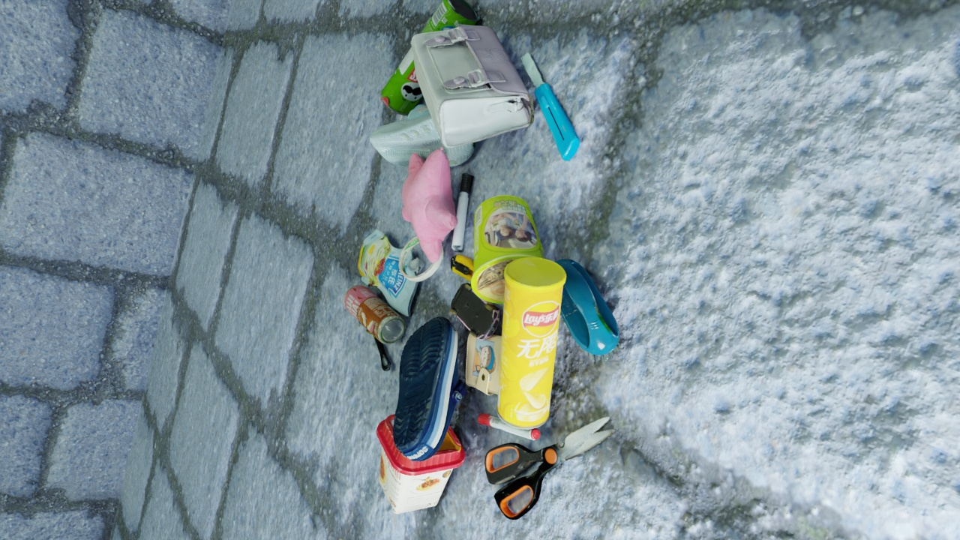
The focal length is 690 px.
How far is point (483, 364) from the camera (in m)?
0.98
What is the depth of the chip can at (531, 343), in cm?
84.1
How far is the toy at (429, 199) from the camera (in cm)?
112.0
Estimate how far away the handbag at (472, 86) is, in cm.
104.5
